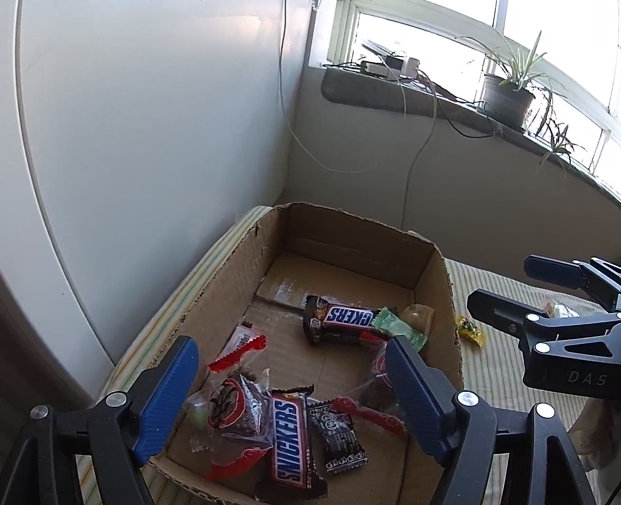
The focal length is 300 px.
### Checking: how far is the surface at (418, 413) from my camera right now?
7.7cm.

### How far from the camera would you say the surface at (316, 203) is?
75.3cm.

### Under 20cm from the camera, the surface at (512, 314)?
Yes.

